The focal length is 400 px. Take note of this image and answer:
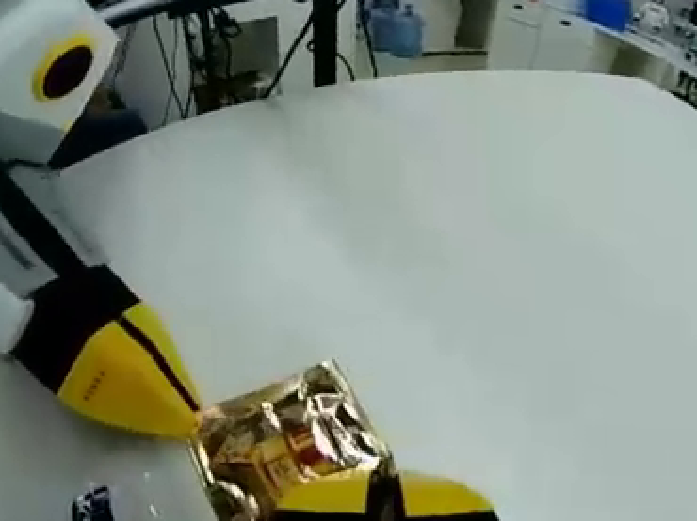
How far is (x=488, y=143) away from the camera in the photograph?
0.289 meters

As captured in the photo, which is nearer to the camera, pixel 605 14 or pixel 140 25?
pixel 140 25

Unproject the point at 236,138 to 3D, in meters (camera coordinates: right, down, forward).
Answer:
(-0.089, -0.097, 0.296)

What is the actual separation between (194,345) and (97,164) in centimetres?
23.3

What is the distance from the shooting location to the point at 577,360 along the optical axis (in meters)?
0.146

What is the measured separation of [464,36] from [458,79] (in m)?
3.155

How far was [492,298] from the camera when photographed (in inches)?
6.78

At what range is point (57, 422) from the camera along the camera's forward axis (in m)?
0.124

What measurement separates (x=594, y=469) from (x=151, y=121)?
169.3cm

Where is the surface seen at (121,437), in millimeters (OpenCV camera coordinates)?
(-89, 65, 123)

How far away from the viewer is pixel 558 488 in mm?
107

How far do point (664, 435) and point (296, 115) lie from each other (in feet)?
1.103

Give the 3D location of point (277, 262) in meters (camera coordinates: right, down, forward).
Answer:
(-0.034, 0.001, 0.191)

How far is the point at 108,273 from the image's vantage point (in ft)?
0.446

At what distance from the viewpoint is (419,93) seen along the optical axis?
1.220 ft

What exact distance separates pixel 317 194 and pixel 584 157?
23.1cm

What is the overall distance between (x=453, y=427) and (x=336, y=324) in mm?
64

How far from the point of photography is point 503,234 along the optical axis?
0.207 m

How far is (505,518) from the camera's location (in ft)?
0.332

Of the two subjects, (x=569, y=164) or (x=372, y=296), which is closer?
(x=372, y=296)

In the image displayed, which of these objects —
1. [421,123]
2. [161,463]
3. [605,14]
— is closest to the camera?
[161,463]

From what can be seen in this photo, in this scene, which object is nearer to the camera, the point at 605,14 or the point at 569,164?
the point at 569,164

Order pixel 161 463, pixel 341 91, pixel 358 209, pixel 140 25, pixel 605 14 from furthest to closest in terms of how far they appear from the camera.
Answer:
pixel 605 14 > pixel 140 25 > pixel 341 91 > pixel 358 209 > pixel 161 463
